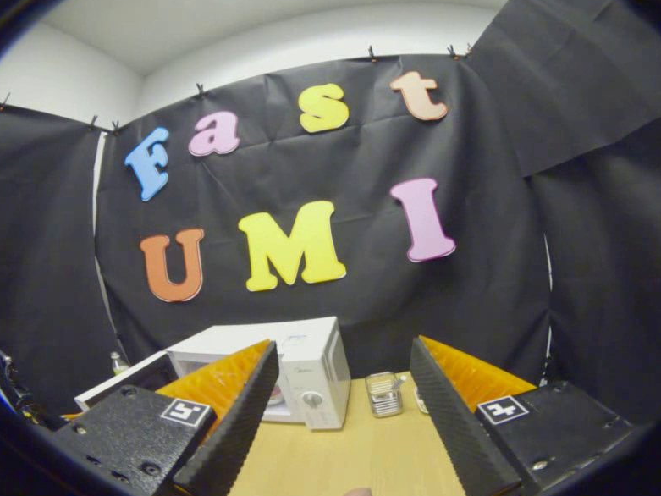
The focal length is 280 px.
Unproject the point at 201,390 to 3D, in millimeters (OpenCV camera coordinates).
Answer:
(-54, 68, 89)

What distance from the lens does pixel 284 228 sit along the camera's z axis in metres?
0.948

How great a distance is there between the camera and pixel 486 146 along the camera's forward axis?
834 millimetres

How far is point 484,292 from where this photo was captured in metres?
0.840

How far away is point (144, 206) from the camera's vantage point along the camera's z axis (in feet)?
3.071

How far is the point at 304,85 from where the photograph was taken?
0.955 m

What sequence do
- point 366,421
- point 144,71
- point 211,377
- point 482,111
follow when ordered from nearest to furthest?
1. point 211,377
2. point 366,421
3. point 482,111
4. point 144,71

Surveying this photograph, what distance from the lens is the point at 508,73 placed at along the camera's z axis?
2.097 ft

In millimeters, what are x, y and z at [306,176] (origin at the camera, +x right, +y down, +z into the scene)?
(-86, -290, 942)

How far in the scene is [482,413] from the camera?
6.4cm

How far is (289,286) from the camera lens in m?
0.932

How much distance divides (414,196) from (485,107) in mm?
556

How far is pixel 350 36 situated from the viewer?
1.099m

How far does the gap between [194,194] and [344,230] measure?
61.3cm

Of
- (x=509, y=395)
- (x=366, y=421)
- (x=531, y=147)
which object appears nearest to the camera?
(x=509, y=395)

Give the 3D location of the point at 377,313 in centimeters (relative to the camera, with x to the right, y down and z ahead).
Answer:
(15.6, 25.3, 88.7)

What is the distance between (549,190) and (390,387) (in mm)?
844

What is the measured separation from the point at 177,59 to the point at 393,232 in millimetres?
2023

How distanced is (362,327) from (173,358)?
2.003 ft

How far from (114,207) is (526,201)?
5.459 ft

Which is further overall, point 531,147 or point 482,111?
point 482,111

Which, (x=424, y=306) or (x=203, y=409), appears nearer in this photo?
(x=203, y=409)

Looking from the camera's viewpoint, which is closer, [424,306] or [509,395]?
[509,395]
